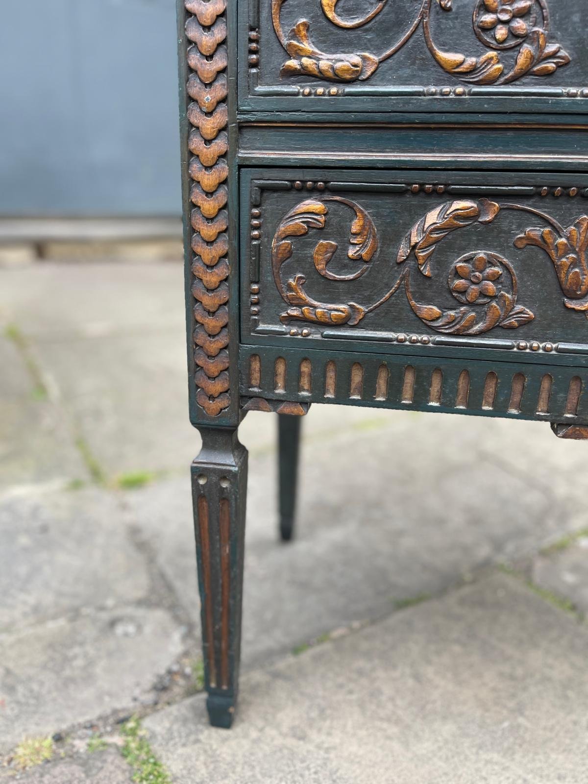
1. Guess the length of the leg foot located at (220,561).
About 26.2 cm
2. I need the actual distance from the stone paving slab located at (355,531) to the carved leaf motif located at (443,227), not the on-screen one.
About 59.2 cm
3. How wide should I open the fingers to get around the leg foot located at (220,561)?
About 3.7 cm
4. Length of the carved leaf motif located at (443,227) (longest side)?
About 8.3 cm
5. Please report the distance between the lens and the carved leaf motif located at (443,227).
About 80.9 cm
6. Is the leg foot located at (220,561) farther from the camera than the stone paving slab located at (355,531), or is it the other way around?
The stone paving slab
